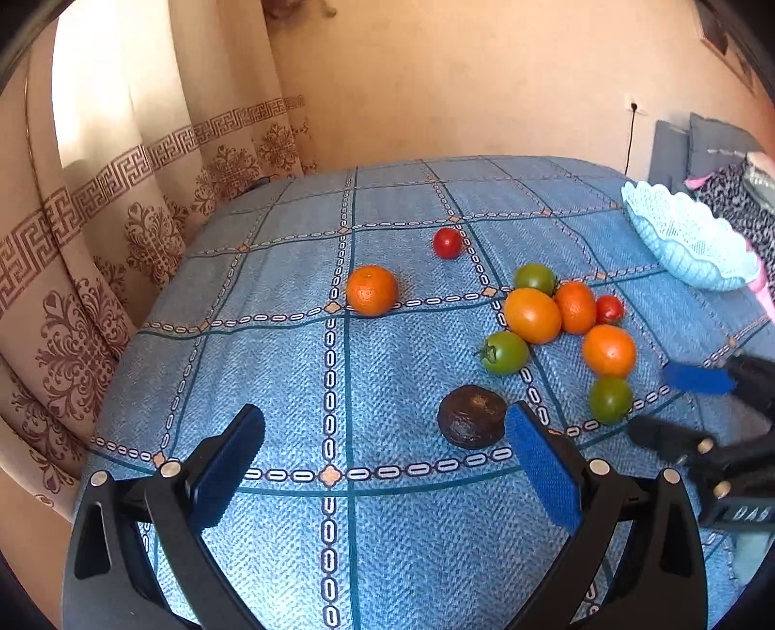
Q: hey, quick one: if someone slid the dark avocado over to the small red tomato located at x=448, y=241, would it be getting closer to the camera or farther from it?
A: farther
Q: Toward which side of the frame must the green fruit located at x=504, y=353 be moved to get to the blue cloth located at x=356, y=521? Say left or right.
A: left
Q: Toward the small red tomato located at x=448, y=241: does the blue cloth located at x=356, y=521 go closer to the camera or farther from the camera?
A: farther
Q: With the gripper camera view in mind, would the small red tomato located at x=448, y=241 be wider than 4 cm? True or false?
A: false
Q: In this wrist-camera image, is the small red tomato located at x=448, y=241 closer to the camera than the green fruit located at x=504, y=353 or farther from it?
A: farther
